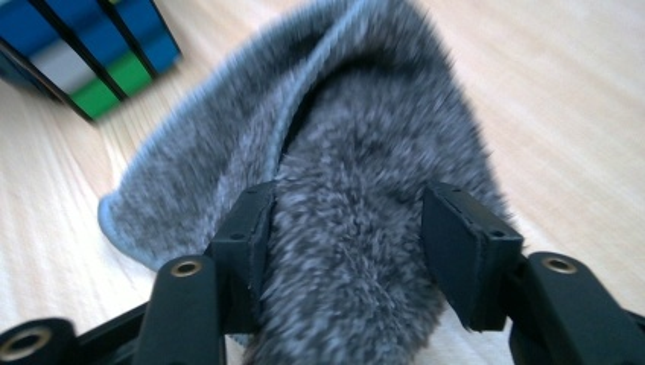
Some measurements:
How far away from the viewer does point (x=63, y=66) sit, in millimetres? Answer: approximately 135 millimetres
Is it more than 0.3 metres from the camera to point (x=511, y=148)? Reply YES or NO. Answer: NO
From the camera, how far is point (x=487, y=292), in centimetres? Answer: approximately 7.0 centimetres
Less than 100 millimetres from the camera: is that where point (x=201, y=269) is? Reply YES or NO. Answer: YES
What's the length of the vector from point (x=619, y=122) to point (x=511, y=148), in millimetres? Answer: approximately 65 millimetres
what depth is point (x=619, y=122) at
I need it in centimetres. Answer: approximately 16.9 centimetres
